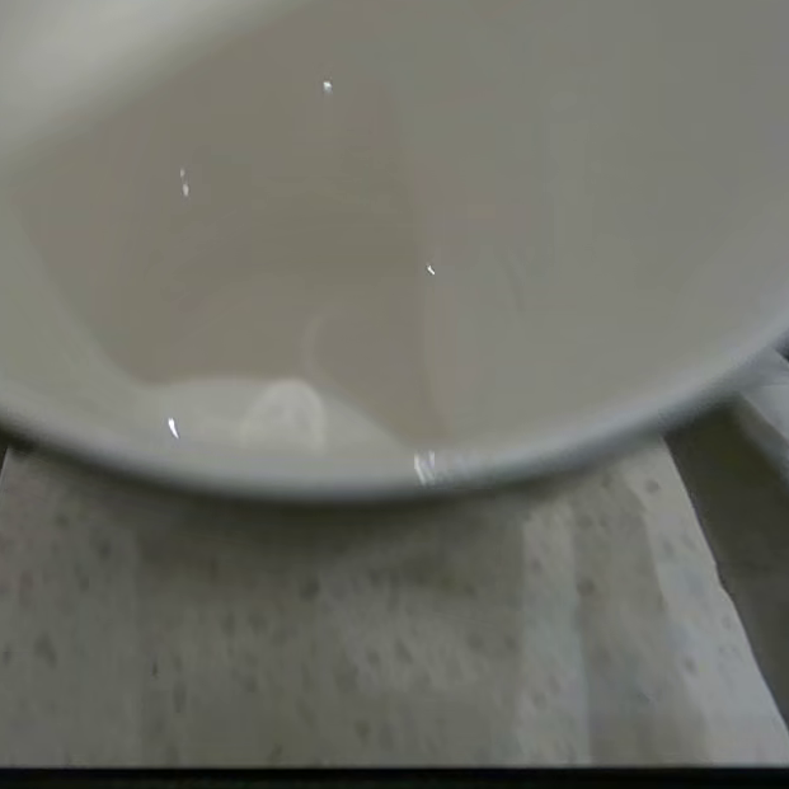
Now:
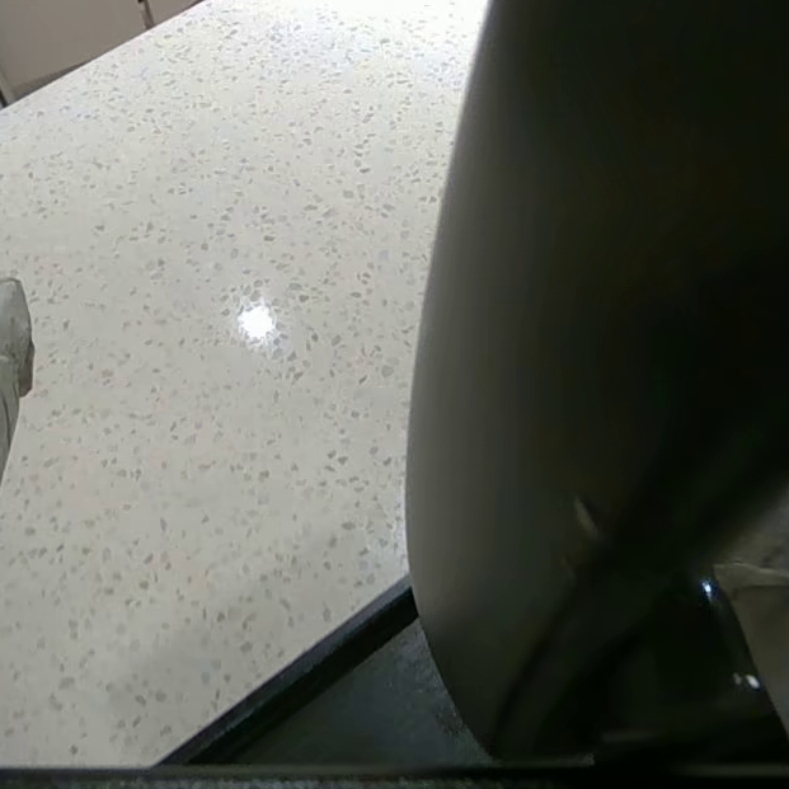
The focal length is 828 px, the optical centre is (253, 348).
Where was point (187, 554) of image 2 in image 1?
out of view
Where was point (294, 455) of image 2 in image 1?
out of view
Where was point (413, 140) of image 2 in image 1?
out of view
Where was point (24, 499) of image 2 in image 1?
out of view
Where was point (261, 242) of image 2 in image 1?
out of view
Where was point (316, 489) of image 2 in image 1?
out of view
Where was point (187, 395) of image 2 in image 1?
out of view
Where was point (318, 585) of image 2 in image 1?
out of view
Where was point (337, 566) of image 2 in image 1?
out of view
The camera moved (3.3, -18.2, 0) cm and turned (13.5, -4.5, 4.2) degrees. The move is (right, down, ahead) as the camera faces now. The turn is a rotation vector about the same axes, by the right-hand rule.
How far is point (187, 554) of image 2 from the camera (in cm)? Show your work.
In image 1: out of view, so can't triangulate
Depth ≈ 27.3 cm
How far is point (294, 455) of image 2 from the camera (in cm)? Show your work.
In image 1: out of view, so can't triangulate
Depth ≈ 28.8 cm
